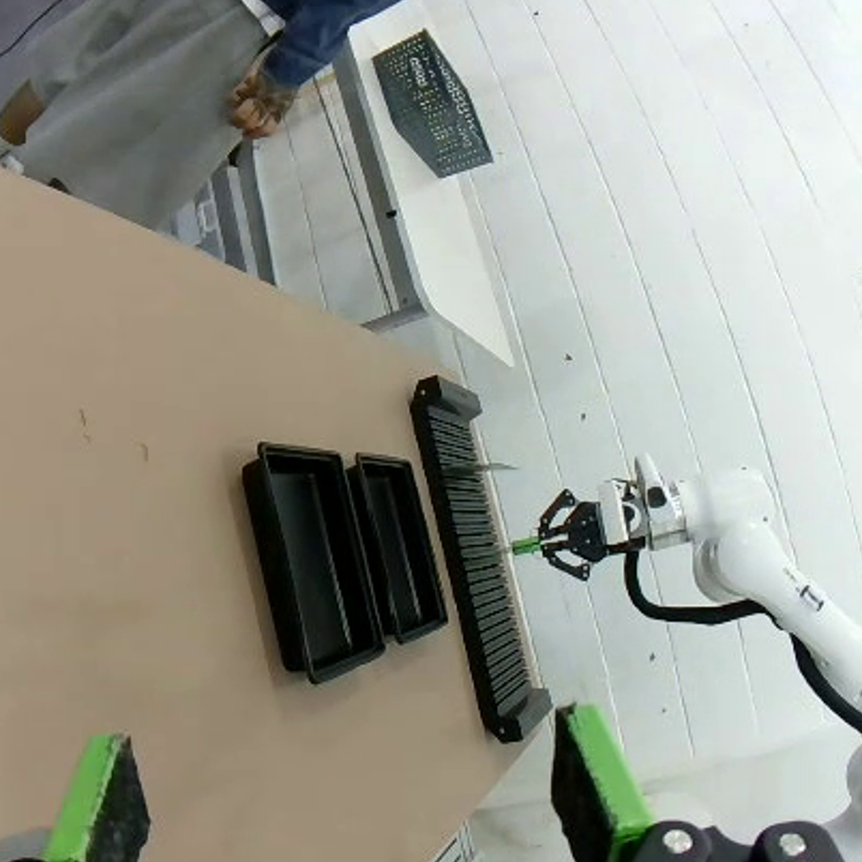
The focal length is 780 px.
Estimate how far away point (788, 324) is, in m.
1.813
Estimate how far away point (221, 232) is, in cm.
240.2
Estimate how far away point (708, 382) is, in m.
1.907
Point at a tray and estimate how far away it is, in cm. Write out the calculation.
Position in the image: (316, 637)
Edges: (287, 447), (338, 673)
Apparent size = √((338 - 287)² + (673 - 447)²) = 232 px
Actual size ≈ 18.7 cm
Depth = focal length × actual size / apparent size = 780 × 18.7 / 232 = 62.9 cm
